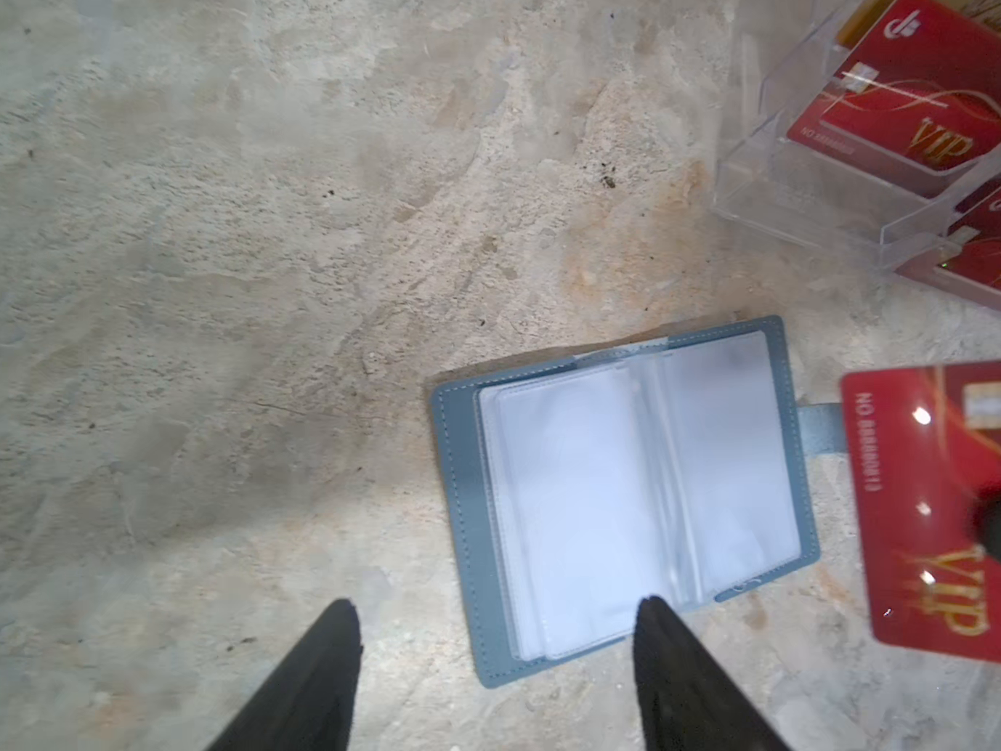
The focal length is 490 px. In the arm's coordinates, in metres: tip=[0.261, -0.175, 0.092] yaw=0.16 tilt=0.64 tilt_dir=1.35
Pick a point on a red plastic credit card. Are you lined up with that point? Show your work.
Red plastic credit card: at (938, 481)
Going straight down, the gripper lands at: (427, 523)
Error right in the picture: about 0.108 m
Error up in the picture: about 0.022 m
Picture right, in the arm's axes = (cos(yaw), sin(yaw)) = (cos(0.16), sin(0.16)) = (0.987, 0.159)
Picture up, in the arm's axes = (-sin(yaw), cos(yaw)) = (-0.159, 0.987)
Move = error right * picture right + error up * picture up = 0.108 * (0.987, 0.159) + 0.022 * (-0.159, 0.987) = (0.103, 0.039) m
Target = tip + move = (0.261, -0.175) + (0.103, 0.039) = (0.364, -0.136) m
Length of the move = sqrt(0.103^2 + 0.039^2) = 0.110 m
Lined up (within 0.02 m)? 0.110 >= 0.02, so no
